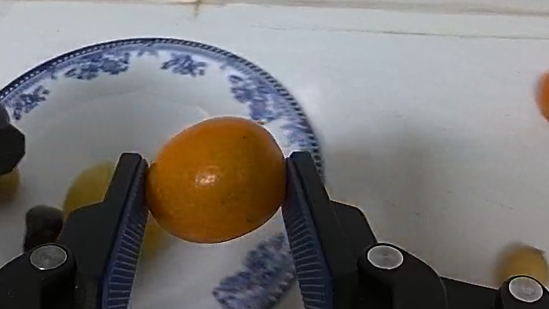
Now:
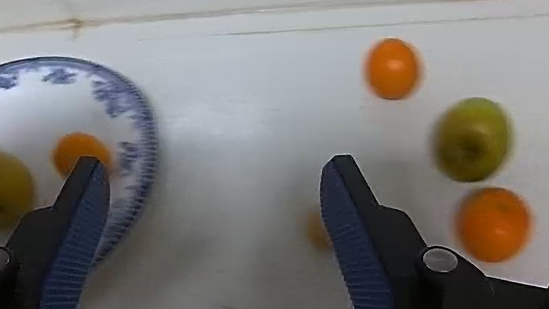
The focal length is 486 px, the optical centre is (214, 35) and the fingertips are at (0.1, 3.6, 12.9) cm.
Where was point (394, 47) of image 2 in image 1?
out of view
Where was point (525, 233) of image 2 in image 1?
out of view
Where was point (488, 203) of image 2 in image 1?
out of view
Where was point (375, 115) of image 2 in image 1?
[547, 143]
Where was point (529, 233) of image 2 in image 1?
out of view
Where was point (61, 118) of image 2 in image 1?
[189, 117]
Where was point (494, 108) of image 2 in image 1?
out of view
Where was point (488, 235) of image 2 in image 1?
out of view
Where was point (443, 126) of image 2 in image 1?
out of view
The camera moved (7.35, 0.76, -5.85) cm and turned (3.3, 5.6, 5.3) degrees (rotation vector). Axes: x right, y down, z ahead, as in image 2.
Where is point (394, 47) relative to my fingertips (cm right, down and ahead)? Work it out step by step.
Same point in image 1: out of view, so can't triangulate
Depth by eye ≈ 30.2 cm
Right of the camera ≈ 11.8 cm
Down from the camera ≈ 0.8 cm
Offset = (right, down, depth) - fingertips = (11.8, 0.8, 30.2) - (0.1, 3.6, 12.9) = (11.7, -2.8, 17.3) cm
Between the fingers? no
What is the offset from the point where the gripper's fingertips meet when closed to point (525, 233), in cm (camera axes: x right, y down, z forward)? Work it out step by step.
Same point in image 1: out of view, so can't triangulate
Depth by eye ≈ 19.5 cm
Right of the camera ≈ 15.8 cm
Down from the camera ≈ 10.1 cm
Offset = (right, down, depth) - fingertips = (15.8, 10.1, 19.5) - (0.1, 3.6, 12.9) = (15.7, 6.5, 6.6) cm
Between the fingers? no
